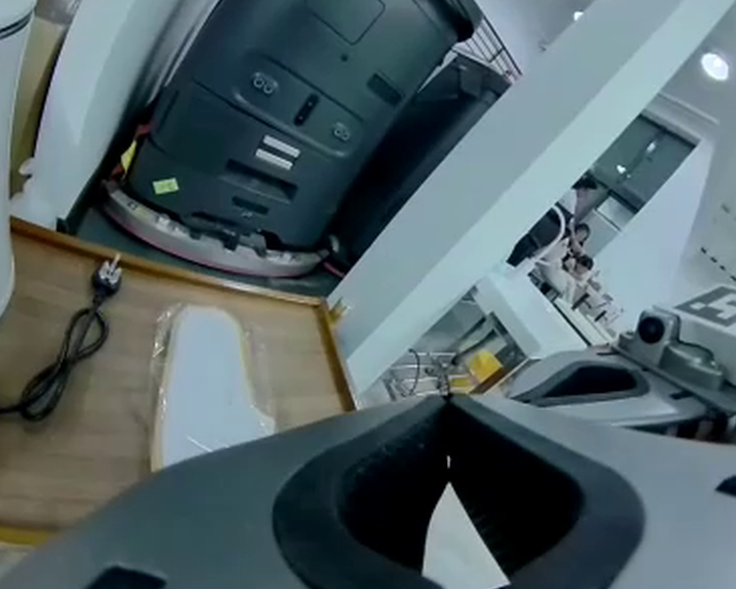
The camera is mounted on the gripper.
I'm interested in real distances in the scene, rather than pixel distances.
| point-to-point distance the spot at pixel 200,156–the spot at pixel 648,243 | 6069 mm. |
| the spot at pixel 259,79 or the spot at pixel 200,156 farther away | The spot at pixel 200,156. |
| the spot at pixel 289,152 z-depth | 739 mm. |
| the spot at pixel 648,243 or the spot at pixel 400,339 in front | The spot at pixel 400,339. |
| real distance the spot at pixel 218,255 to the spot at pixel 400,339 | 580 mm. |
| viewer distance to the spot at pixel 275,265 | 964 mm. |
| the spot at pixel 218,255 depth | 839 mm. |
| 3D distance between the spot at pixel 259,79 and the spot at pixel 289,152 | 196 mm. |
